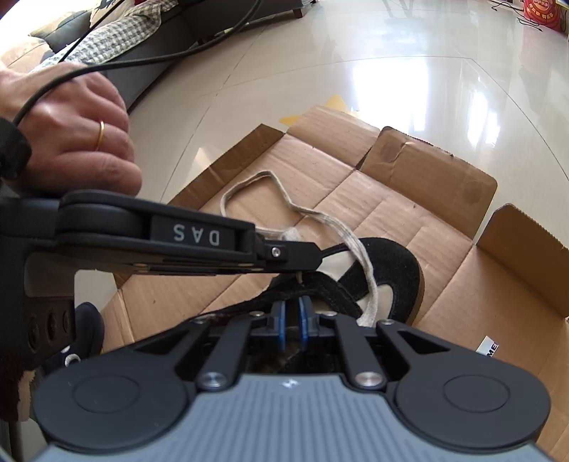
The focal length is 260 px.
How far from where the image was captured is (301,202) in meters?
0.28

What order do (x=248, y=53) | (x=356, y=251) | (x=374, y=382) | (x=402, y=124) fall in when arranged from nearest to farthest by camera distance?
(x=374, y=382) → (x=356, y=251) → (x=402, y=124) → (x=248, y=53)

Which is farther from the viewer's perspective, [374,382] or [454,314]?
[454,314]

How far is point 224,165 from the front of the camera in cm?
33.0

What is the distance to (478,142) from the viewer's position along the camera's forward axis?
26.6cm

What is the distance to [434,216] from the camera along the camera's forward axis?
0.755 feet

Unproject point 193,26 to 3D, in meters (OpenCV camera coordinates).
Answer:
(-0.469, -0.995, 0.879)

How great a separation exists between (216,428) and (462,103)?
461mm

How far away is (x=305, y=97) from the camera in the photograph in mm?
416

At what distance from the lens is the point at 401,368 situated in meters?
0.06

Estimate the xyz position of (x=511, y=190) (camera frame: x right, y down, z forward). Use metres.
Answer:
(0.247, -0.054, 0.220)

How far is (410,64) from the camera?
0.41 m

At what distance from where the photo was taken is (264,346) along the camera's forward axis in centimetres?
9.0

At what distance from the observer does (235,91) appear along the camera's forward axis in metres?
0.51

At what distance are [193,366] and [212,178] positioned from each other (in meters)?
0.29

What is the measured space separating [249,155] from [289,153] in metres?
0.05

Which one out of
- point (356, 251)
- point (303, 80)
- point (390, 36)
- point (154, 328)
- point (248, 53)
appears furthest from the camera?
point (248, 53)

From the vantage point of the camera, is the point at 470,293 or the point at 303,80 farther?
the point at 303,80

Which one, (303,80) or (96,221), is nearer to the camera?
(96,221)

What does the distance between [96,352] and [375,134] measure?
45.2cm

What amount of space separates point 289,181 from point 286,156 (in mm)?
46

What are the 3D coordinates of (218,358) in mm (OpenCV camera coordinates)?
(-20, 32, 63)

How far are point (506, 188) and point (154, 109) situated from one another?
2.769 feet
